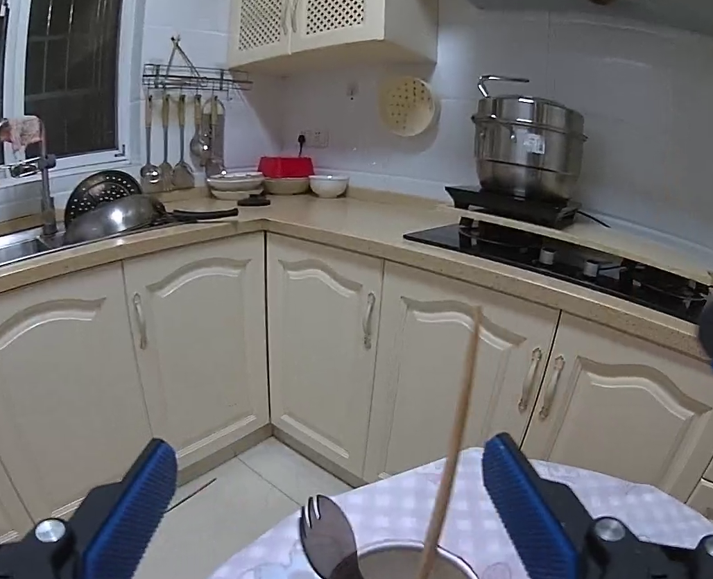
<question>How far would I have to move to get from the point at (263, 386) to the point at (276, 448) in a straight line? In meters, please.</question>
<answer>It's about 0.238 meters.</answer>
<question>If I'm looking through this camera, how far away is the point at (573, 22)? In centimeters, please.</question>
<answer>Depth: 99.5 centimeters.</answer>
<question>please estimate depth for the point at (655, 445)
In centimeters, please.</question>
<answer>Estimated at 62.4 centimeters.</answer>
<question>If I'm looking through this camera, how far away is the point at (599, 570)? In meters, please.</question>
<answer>It's about 0.058 meters away.</answer>
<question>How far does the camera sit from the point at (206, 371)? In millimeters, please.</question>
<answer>Depth: 1128 millimeters.</answer>
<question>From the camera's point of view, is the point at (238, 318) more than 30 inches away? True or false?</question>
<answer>True</answer>
